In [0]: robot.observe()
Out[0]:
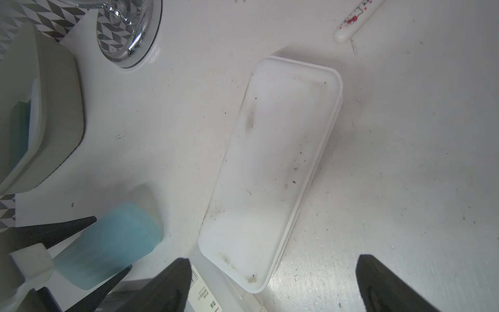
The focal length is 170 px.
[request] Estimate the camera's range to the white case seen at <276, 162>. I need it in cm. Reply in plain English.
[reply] 16.0 cm or so.
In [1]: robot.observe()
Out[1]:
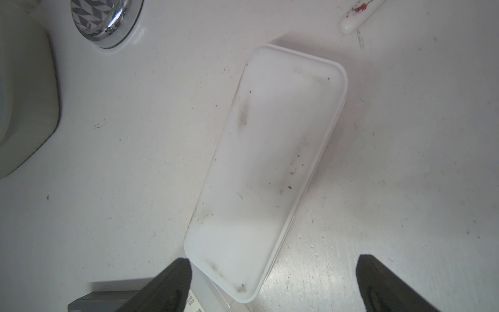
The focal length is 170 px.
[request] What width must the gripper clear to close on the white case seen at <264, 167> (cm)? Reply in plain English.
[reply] Around 8.8 cm across.
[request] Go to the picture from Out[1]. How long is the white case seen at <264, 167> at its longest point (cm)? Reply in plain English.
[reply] Roughly 20.4 cm.
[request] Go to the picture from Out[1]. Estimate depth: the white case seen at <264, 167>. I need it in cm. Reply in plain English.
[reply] It's roughly 14.9 cm from the lens.
